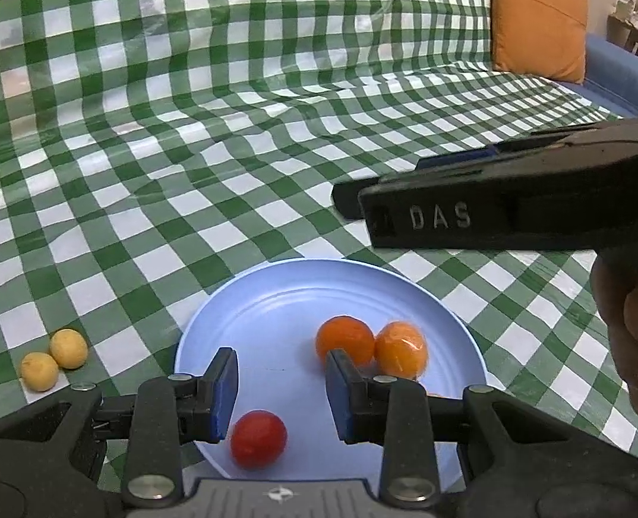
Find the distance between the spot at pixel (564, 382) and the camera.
Roughly 11.9 inches.
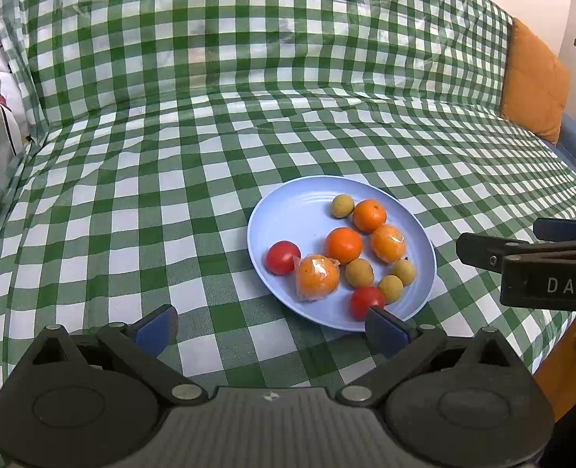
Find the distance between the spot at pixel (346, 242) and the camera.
Roughly 10.8 inches.
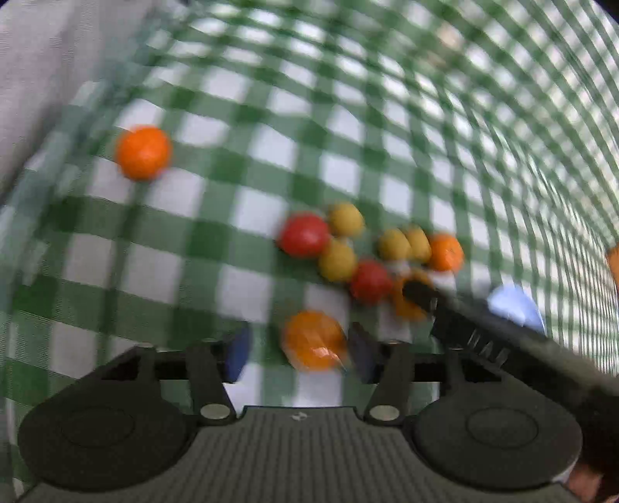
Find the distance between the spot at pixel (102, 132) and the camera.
Roughly 6.5 inches.
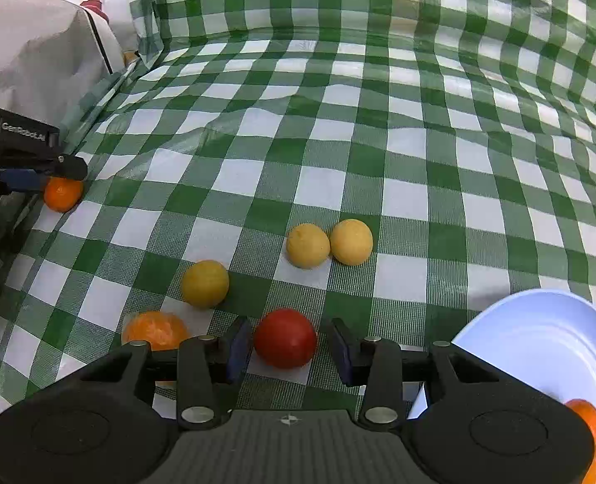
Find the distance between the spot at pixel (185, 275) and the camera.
Roughly 6.6 inches.
